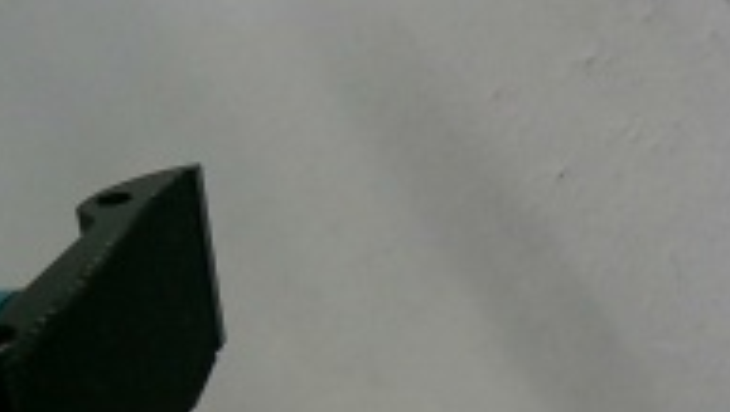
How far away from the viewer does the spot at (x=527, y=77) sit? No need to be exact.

Somewhere near 226 millimeters.

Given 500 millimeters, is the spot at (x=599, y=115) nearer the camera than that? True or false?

true

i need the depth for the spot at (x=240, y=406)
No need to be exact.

Estimated at 232 millimeters.

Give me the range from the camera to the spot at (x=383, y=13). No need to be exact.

Looks like 229 millimeters.

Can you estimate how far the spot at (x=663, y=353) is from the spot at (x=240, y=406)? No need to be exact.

It comes to 119 millimeters.

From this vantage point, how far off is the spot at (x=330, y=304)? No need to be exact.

Roughly 230 millimeters.

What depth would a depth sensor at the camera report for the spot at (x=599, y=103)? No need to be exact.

About 224 millimeters from the camera.

